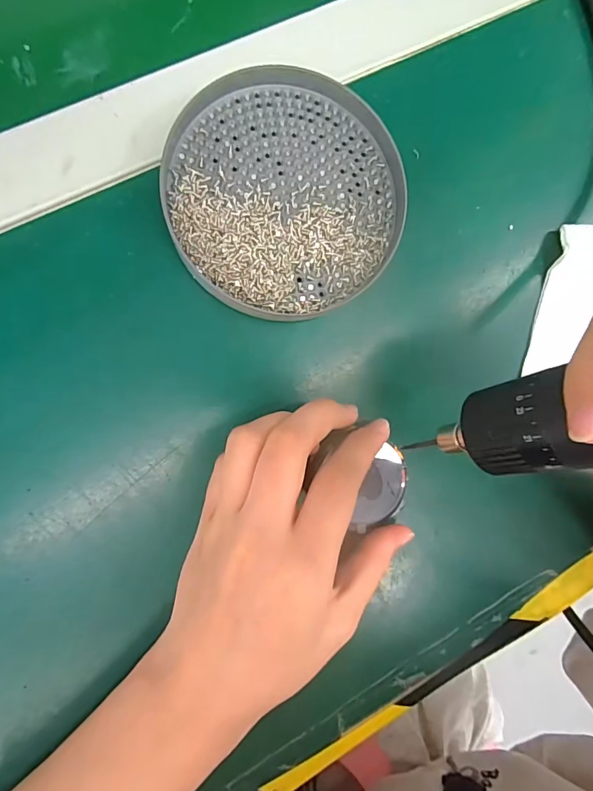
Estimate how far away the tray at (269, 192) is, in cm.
21.4
